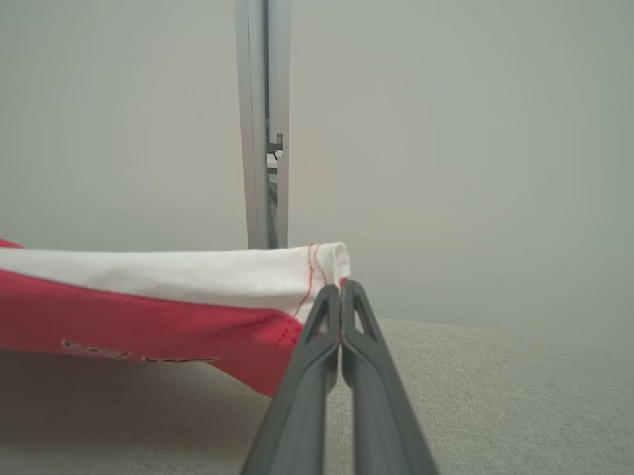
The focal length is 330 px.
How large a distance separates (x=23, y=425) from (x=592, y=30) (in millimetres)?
677

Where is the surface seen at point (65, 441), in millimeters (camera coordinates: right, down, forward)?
(-130, 105, 163)

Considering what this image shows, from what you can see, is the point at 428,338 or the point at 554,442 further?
the point at 428,338

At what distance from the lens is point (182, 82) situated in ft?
1.68

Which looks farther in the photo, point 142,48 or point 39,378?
point 142,48

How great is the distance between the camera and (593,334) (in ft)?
1.77

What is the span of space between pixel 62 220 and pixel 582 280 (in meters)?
0.93

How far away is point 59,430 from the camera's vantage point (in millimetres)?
169

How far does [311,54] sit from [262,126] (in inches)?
4.90

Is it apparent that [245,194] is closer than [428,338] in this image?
No

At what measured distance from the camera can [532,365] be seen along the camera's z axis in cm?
24.7

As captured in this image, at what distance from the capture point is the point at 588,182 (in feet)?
1.53

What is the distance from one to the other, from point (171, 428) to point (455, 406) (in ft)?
0.57

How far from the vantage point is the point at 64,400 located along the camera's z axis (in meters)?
0.19

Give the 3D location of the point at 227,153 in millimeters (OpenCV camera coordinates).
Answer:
(-141, -133, 538)

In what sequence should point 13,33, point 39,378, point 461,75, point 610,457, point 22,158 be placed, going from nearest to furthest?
point 610,457 < point 39,378 < point 461,75 < point 13,33 < point 22,158

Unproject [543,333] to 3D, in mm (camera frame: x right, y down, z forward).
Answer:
(414, 175, 554)

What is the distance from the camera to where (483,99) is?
17.96 inches

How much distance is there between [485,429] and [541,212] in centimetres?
42.4

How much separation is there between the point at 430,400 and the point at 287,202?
0.41m

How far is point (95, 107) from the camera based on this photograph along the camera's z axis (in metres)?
0.54

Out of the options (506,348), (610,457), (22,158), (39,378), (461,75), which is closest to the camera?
(610,457)

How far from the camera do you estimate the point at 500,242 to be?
20.32 inches
